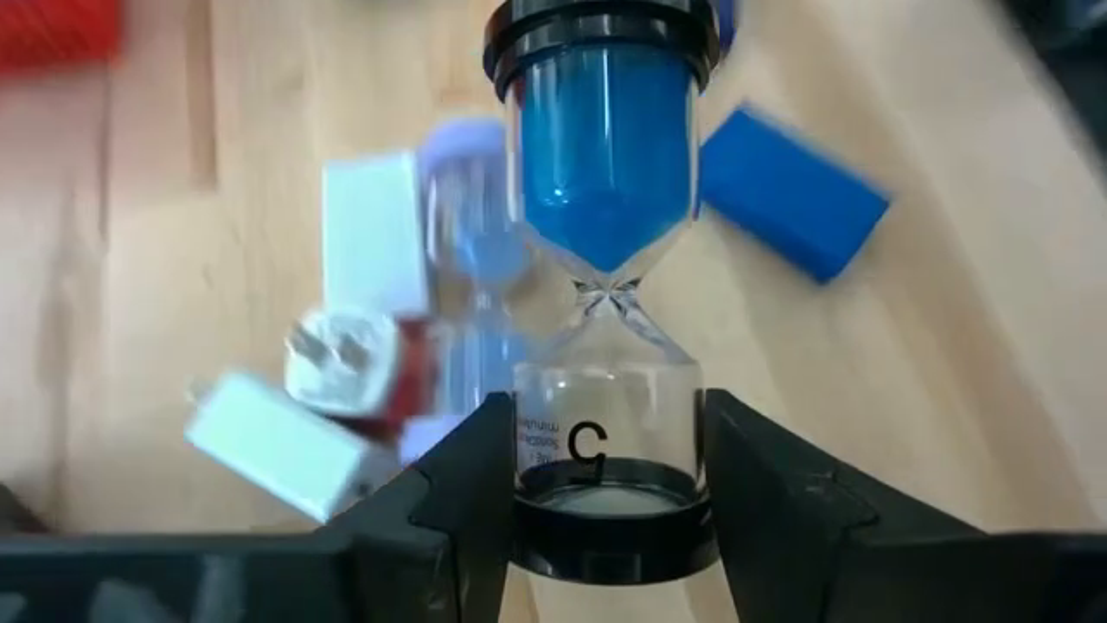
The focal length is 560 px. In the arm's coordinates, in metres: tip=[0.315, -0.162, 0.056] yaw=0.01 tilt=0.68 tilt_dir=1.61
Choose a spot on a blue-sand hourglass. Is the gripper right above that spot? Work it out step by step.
Blue-sand hourglass: at (606, 206)
Going straight down, the gripper lands at: (610, 414)
Gap right in the picture ≈ -0.002 m
Gap up in the picture ≈ 0.030 m
Picture right, in the arm's axes = (cos(yaw), sin(yaw)) = (cos(0.01), sin(0.01)) = (1.000, 0.010)
Picture up, in the arm's axes = (-sin(yaw), cos(yaw)) = (-0.010, 1.000)
Move = gap right * picture right + gap up * picture up = -0.002 * (1.000, 0.010) + 0.030 * (-0.010, 1.000) = (-0.002, 0.030) m
Goal = tip + move = (0.315, -0.162) + (-0.002, 0.030) = (0.313, -0.132) m
Length of the move = sqrt((-0.002)^2 + 0.030^2) = 0.030 m
Lined up (within 0.02 m)? 0.030 >= 0.02, so no
